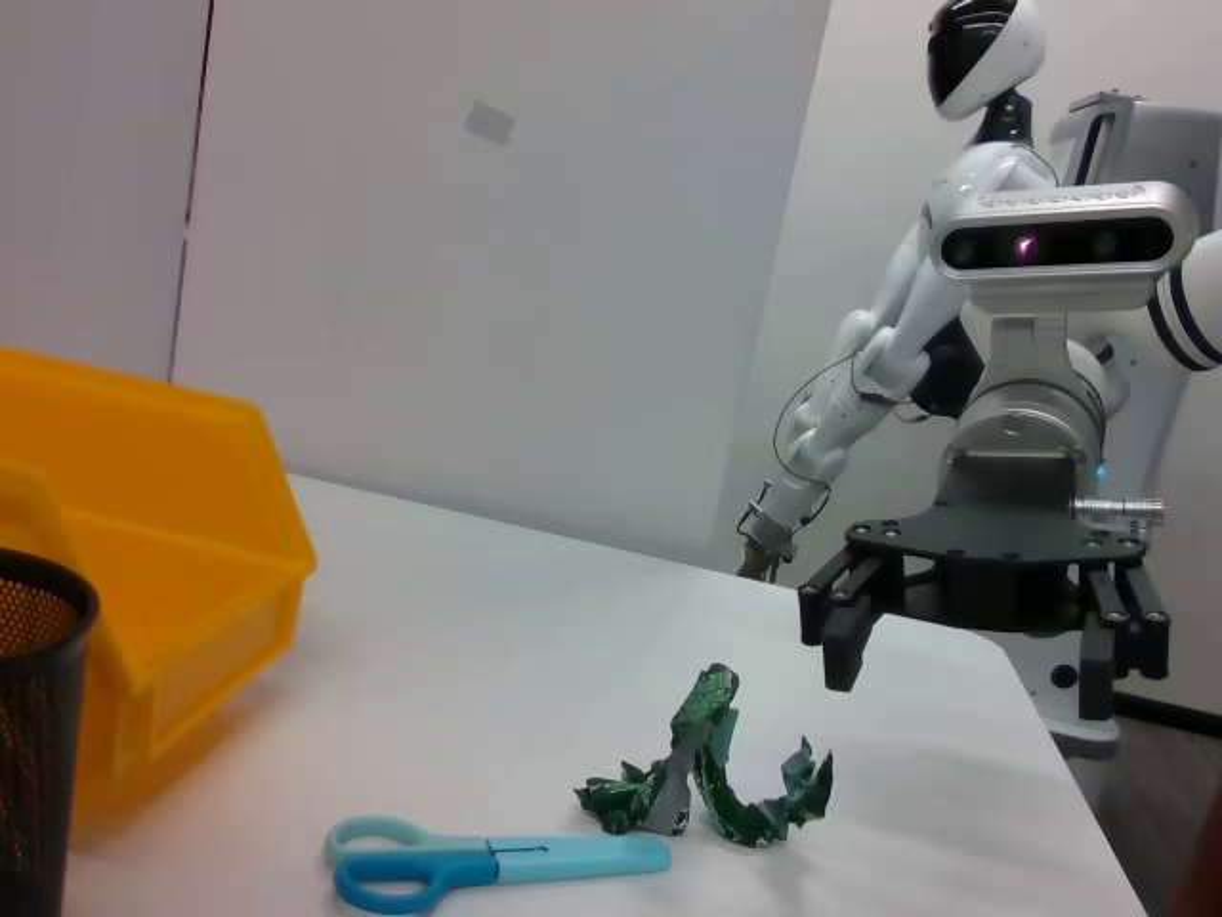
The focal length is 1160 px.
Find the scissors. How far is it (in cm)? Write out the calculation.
Location: (440, 860)
Edges: (331, 865), (669, 865)
Size in the image = 669 - 331 = 338 px
Physical size ≈ 12.2 cm
Distance from the camera = focal length * physical size / size in the image = 1160 * 12.2 / 338 = 41.9 cm
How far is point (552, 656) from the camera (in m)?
0.605
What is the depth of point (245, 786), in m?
0.432
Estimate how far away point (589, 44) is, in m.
0.763
